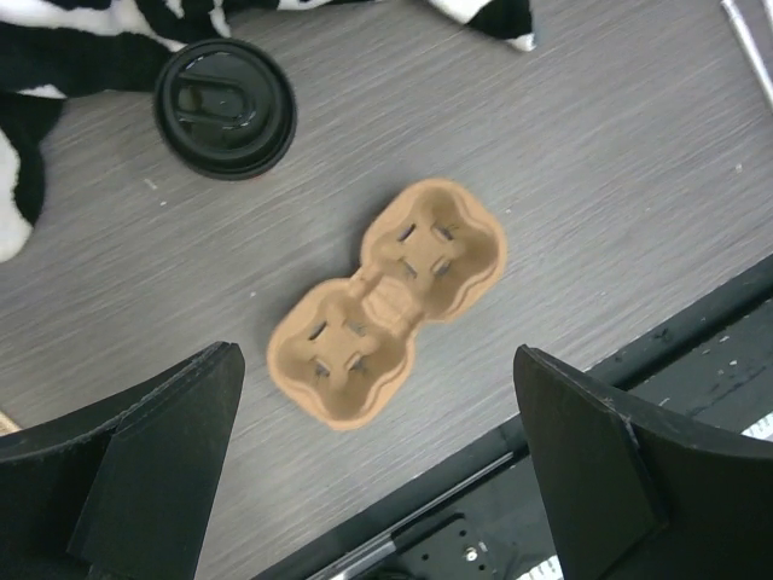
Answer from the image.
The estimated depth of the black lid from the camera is 29.2 cm.
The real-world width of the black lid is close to 8.5 cm.
